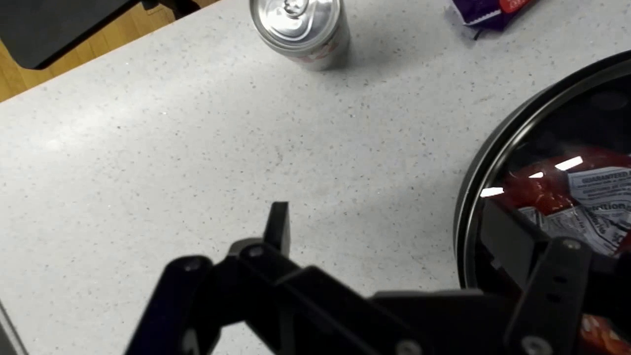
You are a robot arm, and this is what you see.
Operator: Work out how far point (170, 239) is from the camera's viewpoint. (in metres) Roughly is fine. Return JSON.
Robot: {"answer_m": 0.36}
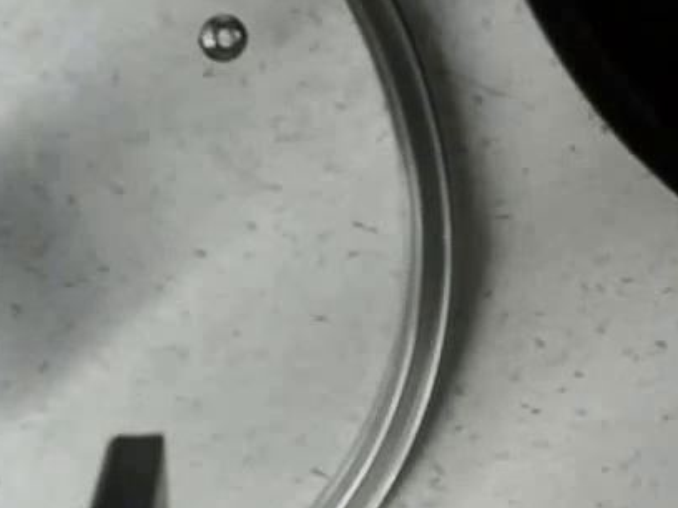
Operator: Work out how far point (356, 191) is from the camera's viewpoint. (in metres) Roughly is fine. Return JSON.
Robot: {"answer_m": 0.30}
